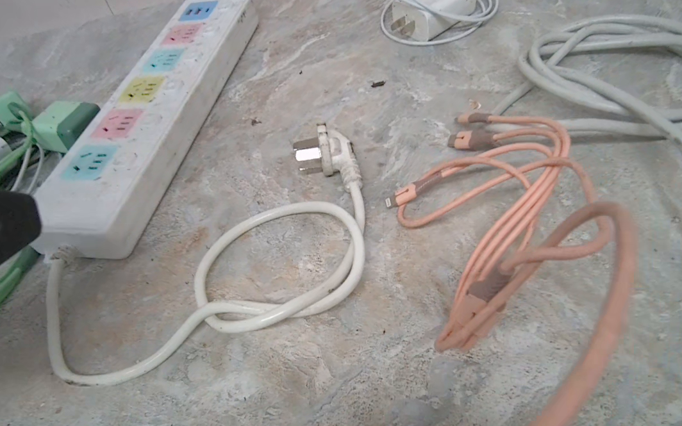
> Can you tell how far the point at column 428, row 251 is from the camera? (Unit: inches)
Depth: 10.0 inches.
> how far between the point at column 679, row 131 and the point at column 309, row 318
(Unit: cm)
Around 23.9 centimeters.
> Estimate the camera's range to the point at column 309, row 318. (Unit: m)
Maybe 0.239 meters.
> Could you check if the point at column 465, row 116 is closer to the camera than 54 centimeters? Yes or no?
yes
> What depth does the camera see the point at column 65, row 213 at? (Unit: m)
Estimated at 0.287 meters.
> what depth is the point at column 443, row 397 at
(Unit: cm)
19.8 centimeters or so.
